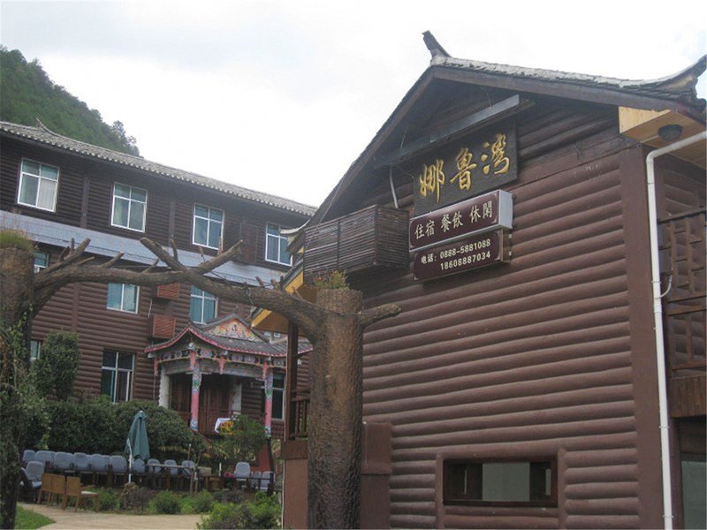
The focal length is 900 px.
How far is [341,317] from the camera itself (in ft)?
33.1

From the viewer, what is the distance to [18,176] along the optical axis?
27969 millimetres

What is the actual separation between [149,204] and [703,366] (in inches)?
969

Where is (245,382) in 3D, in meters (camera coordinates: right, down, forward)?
(-3.87, 4.18, 32.22)

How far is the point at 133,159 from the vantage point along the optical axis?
3081 cm

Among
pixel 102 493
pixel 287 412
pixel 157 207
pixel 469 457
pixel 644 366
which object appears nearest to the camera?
pixel 644 366

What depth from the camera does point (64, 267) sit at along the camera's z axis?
10836 millimetres

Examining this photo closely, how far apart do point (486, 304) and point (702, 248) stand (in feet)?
10.0

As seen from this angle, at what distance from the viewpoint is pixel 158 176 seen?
30328mm

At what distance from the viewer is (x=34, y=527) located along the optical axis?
12797 mm

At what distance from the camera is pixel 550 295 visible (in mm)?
10320

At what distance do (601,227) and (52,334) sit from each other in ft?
64.7

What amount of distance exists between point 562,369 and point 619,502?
61.8 inches

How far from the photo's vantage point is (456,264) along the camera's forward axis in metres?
11.6

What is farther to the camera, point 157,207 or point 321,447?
point 157,207

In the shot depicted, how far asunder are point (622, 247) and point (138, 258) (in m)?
22.4

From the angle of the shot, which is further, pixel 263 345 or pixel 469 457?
pixel 263 345

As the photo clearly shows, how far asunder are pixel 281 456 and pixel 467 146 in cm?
509

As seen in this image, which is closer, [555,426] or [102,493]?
[555,426]

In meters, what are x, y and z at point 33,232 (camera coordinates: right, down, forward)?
(-9.69, -0.98, 27.27)

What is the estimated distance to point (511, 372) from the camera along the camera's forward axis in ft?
34.8

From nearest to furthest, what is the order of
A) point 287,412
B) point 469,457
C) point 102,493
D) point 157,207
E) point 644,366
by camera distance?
point 644,366
point 469,457
point 287,412
point 102,493
point 157,207

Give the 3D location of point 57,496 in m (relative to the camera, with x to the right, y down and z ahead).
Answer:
(-5.81, 4.55, 17.67)
